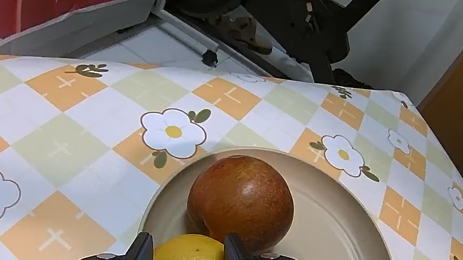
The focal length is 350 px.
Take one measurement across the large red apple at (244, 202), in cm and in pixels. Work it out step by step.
Physical size ≈ 6.4 cm
Opposite edges: (193, 184), (292, 219)
Apparent size = √((292 − 193)² + (219 − 184)²) = 105 px
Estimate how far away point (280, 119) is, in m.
0.345
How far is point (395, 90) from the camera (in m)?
1.198
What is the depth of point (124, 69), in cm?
33.8
